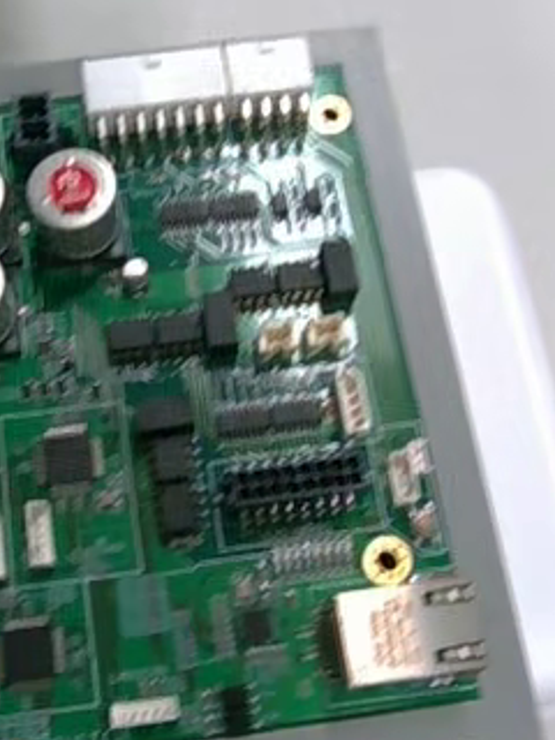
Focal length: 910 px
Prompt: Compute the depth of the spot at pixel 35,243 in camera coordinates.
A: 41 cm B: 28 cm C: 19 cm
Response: C

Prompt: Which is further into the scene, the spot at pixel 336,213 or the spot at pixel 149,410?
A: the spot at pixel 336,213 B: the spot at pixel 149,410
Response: A

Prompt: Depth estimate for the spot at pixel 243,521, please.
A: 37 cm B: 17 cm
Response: B

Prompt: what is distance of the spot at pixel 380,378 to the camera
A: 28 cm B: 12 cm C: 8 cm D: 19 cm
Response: D

